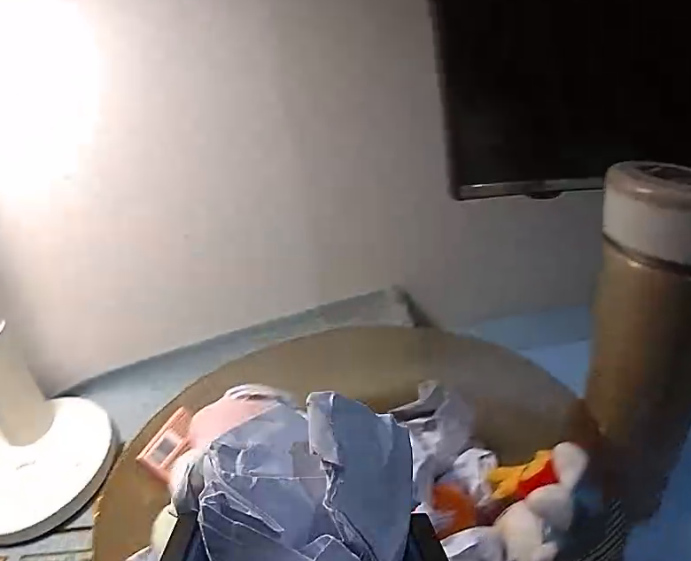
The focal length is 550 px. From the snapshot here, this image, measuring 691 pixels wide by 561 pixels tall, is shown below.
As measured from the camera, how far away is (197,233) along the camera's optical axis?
44.3cm

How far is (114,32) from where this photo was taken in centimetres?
36.0

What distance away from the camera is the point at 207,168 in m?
0.421

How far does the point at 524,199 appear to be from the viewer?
0.478 meters

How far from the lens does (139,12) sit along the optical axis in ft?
1.173

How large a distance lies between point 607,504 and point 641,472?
0.197 feet

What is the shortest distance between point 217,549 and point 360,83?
380mm

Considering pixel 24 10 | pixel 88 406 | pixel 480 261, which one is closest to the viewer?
pixel 24 10

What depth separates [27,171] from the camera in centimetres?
38.8

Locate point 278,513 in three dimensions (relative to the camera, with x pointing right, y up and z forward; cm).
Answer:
(-1.3, -4.7, 10.3)

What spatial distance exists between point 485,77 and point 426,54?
4.42 inches

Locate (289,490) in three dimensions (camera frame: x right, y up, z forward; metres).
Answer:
(-0.011, -0.043, 0.106)

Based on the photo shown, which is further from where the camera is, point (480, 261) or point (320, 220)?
point (480, 261)

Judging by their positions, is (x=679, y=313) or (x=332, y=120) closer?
(x=679, y=313)

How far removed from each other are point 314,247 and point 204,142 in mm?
128

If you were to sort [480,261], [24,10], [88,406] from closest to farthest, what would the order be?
[24,10] → [88,406] → [480,261]

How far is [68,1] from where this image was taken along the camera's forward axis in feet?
1.115

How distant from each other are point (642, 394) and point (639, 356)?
0.022m

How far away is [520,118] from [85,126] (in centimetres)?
31.6

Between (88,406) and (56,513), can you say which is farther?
(88,406)

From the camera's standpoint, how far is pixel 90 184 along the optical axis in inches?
15.98

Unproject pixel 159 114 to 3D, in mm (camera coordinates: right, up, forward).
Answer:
(-140, 134, 395)

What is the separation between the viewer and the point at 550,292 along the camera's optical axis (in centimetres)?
52.3
